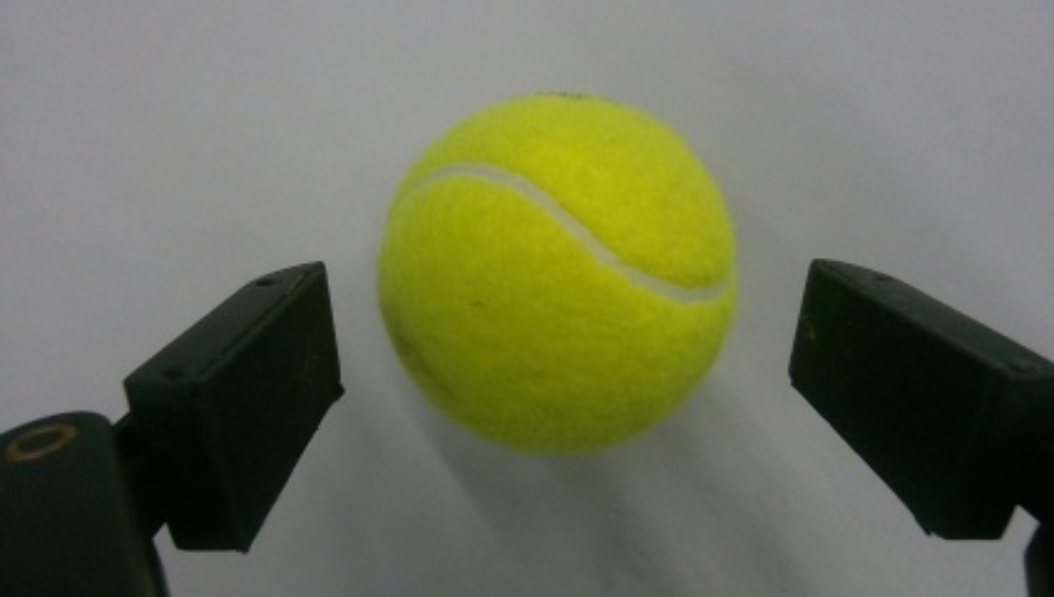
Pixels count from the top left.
| width (the tennis ball) | 5.8 centimetres. |
| the tennis ball range from camera | 7.5 centimetres. |
